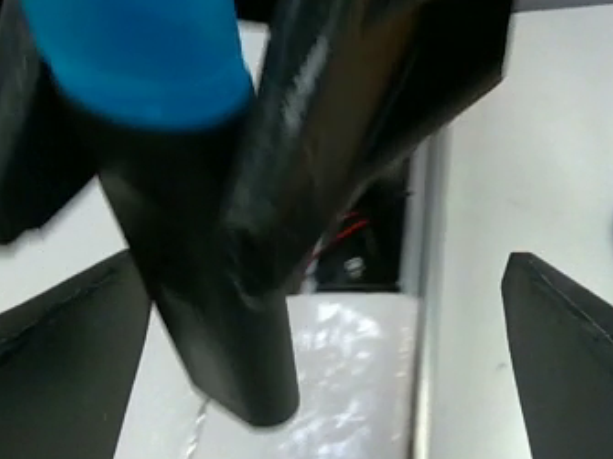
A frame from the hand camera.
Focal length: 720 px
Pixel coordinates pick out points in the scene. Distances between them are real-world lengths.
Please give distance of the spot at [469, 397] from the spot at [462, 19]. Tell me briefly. roughly 39.3 centimeters
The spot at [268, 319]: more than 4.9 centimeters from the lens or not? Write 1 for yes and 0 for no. 1
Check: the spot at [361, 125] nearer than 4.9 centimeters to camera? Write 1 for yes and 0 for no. 0
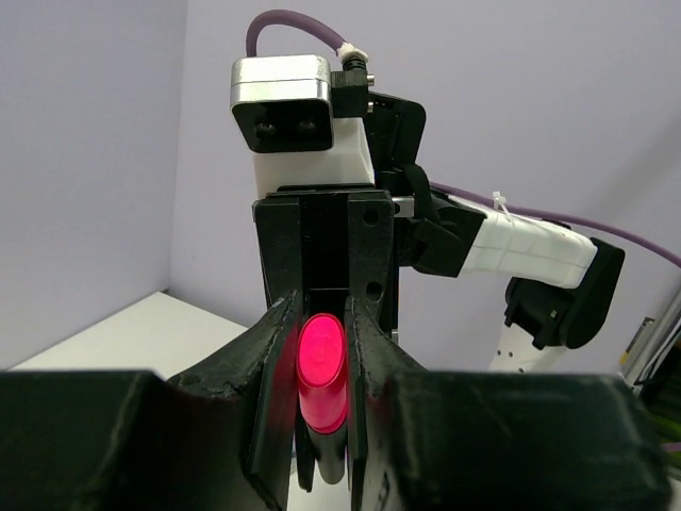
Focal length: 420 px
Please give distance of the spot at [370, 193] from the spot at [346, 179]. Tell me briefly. roughly 1.8 centimeters
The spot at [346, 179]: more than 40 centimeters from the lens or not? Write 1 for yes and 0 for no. 0
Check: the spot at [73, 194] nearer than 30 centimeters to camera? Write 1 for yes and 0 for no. 0
